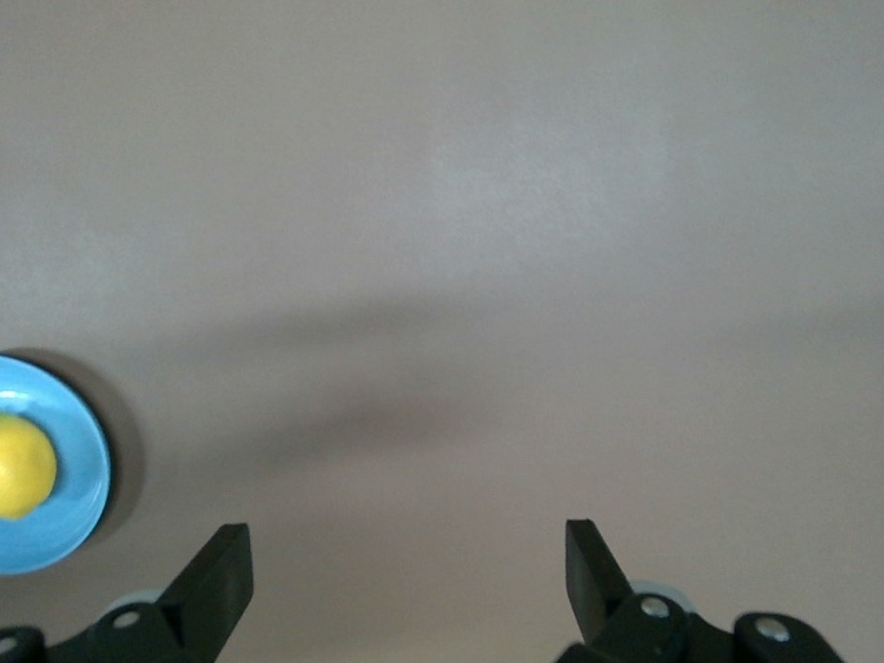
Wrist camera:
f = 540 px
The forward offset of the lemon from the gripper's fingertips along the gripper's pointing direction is 26.6cm.
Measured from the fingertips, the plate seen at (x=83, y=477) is 45.0cm away.
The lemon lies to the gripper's left.
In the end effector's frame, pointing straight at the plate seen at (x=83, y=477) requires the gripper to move down.
